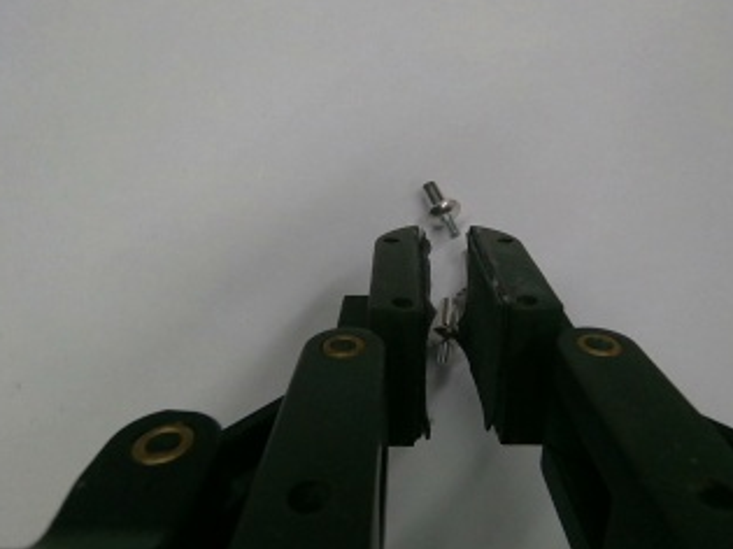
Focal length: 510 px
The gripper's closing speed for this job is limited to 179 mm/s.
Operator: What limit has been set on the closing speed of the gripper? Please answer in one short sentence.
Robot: The closing speed is limited to 179 mm/s.
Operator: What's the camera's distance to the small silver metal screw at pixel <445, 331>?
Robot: 10.9 cm
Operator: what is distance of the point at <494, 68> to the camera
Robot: 14.8 cm
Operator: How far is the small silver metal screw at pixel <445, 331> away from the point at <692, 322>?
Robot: 6.6 cm
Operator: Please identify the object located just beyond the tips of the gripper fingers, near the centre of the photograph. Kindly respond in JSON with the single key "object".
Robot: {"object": "small silver metal pin-like part with a wider collar"}
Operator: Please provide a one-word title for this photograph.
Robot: Gripping
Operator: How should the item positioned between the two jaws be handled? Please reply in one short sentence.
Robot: Close the jaws slowly and grip it gently so that it does not slip or tip over.
